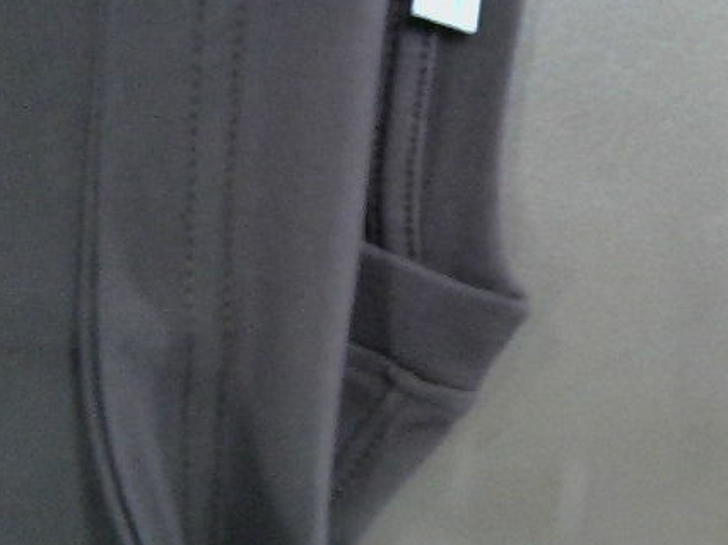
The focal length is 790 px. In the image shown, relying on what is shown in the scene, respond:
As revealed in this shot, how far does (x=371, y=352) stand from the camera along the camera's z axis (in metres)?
0.140

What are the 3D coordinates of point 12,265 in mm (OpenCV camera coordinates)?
(-58, -1, 135)

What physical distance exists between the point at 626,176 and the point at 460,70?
0.037 metres

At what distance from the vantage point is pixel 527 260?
5.66 inches

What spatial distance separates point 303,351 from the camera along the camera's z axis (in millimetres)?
135

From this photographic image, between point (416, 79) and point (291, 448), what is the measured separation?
67 millimetres

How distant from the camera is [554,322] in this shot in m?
0.146

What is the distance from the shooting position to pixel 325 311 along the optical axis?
0.439 ft

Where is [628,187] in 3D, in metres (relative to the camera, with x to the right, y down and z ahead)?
(0.049, -0.016, 0.143)

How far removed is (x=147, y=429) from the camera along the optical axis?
13.9cm

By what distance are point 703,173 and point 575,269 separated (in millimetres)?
30

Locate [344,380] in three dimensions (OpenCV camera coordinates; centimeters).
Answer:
(-0.3, 1.9, 14.2)

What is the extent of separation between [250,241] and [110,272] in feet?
0.079

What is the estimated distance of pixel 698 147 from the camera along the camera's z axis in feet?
0.471

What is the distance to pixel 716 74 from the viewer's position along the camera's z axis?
0.466ft

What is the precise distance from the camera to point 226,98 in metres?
0.133

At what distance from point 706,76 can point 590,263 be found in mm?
41

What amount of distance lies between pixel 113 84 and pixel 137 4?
14mm
